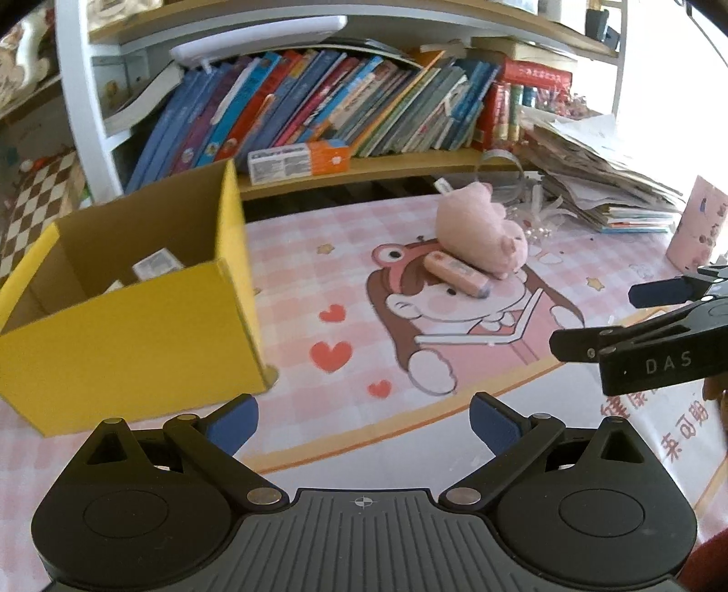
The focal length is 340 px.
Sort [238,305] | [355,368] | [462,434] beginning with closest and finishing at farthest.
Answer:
[238,305] → [462,434] → [355,368]

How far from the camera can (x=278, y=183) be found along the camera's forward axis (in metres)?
0.449

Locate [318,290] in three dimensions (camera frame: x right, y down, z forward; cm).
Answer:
(-4.6, -2.4, 33.6)

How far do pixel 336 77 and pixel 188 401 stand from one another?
0.471m

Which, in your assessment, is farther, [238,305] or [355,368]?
[355,368]

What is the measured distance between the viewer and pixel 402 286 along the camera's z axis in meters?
0.340

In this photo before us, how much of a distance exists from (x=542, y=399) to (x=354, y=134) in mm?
470

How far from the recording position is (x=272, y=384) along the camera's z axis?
25.1 cm

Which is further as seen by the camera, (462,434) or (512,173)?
(512,173)

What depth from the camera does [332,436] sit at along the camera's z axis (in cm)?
22.3

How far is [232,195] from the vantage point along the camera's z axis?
0.273m

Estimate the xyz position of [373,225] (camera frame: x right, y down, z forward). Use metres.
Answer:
(0.011, -0.116, 0.433)

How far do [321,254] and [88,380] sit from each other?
278 mm

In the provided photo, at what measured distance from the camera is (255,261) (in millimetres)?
376

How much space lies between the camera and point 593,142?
46.4cm

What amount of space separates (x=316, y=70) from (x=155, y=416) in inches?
19.29

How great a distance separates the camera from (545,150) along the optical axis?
1.594 feet
